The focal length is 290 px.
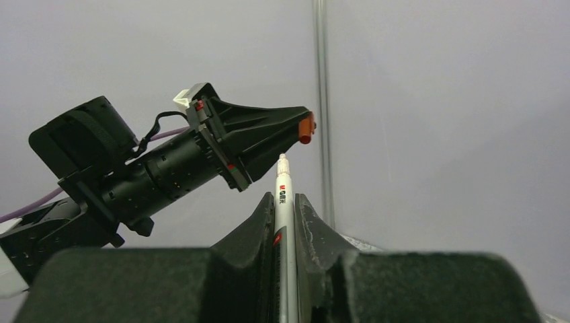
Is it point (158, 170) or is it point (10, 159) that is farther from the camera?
point (10, 159)

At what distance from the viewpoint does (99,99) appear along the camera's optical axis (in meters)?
0.26

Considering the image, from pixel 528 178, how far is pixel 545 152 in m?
0.06

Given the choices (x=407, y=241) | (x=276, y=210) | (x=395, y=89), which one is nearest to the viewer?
(x=276, y=210)

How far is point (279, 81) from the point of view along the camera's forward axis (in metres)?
0.83

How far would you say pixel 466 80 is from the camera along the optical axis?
0.65m

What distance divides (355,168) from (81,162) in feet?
2.58

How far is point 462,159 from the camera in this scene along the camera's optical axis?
27.13 inches

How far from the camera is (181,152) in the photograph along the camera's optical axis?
0.896 ft

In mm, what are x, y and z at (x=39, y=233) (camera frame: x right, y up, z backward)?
(-211, -58, -245)

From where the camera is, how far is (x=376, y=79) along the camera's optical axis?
31.71 inches

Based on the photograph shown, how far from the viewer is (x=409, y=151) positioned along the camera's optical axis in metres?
0.78

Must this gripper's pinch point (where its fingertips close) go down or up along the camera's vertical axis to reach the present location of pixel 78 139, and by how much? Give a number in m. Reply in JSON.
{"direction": "up", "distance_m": 0.040}

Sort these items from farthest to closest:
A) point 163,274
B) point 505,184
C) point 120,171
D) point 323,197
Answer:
point 323,197 → point 505,184 → point 120,171 → point 163,274

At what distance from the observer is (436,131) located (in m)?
0.72

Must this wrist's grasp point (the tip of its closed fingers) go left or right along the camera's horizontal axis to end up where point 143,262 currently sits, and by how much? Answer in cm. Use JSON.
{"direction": "left", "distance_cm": 1.6}

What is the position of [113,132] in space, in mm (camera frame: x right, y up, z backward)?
(-157, 29, -259)

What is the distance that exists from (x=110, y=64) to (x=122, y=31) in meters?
0.07

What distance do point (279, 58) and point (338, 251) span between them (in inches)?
32.31

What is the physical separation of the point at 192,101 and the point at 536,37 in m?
0.65

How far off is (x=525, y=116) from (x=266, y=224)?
0.70 metres

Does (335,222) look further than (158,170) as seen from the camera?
Yes

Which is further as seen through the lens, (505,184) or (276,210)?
(505,184)

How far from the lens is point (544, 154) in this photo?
0.57m

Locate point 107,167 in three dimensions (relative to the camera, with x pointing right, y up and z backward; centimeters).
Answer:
(-16.2, -0.2, -25.9)

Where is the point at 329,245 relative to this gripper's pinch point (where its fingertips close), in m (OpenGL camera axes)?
(0.012, -0.004, 0.068)

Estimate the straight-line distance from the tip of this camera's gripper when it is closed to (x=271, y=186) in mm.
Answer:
718
